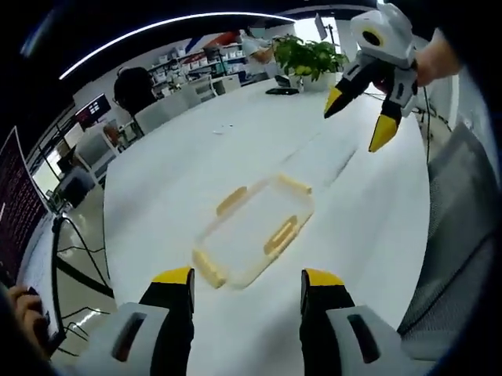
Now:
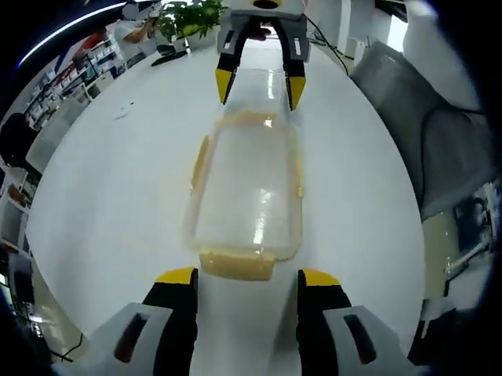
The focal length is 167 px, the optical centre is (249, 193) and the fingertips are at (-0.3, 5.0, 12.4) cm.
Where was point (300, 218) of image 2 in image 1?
[264, 269]
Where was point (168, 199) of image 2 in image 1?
[203, 213]
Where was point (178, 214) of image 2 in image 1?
[201, 226]
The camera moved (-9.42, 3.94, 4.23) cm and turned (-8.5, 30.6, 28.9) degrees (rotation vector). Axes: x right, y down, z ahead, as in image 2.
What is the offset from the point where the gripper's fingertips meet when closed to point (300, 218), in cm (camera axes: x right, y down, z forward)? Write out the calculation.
In image 1: (264, 269)
Lens distortion: small
Corrected for the turn = (264, 269) rotated by (8.5, -30.6, -28.9) degrees = (206, 250)
Parallax in x = 206 - 300 = -94 px
Pixels from centre = 206 - 249 = -43 px
Depth = (focal length * move right - pixels from centre * move ahead) / parallax = (167 * (-9.42) - (-43) * 4.23) / (-94) = (-1573.14 - (-181.89)) / (-94) = -1391.25 / (-94) = 14.8 cm
Right of the camera: about 4.7 cm
Down from the camera: about 2.3 cm
Offset = (right, down, depth) - fingertips = (4.7, 2.3, 14.8) - (-0.3, 5.0, 12.4) = (5.0, -2.7, 2.4) cm
Between the fingers? no
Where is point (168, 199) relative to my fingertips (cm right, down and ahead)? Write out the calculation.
In image 1: (203, 213)
Lens distortion: too large to triangulate
Estimated depth: about 17.6 cm
Right of the camera: about -9.3 cm
Down from the camera: about 0.6 cm
Offset = (right, down, depth) - fingertips = (-9.3, 0.6, 17.6) - (-0.3, 5.0, 12.4) = (-9.0, -4.4, 5.2) cm
Between the fingers? no
